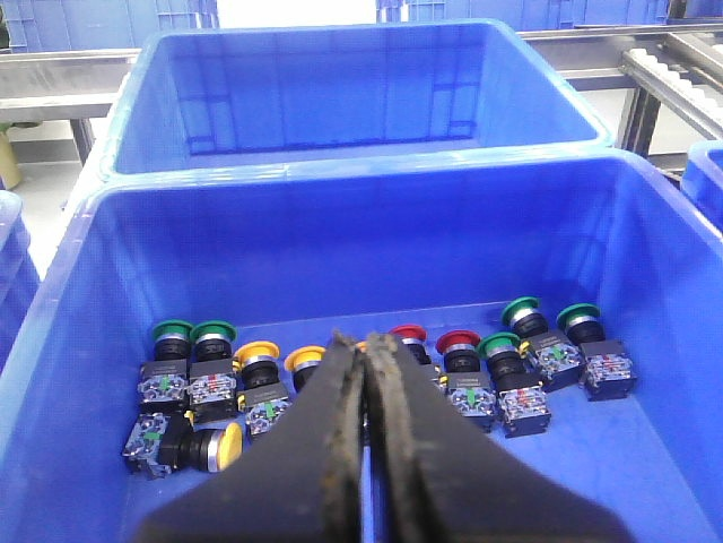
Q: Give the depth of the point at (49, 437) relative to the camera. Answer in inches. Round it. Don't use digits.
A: eleven inches
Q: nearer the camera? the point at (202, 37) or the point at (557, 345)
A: the point at (557, 345)
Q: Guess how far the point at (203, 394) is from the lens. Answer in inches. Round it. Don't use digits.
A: seventeen inches
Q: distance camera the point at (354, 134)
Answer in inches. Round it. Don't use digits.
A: thirty inches
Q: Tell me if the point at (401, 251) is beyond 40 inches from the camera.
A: nope
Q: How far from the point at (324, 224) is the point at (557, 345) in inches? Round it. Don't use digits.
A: nine inches
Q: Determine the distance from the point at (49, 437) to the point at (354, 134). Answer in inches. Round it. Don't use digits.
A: twenty-two inches
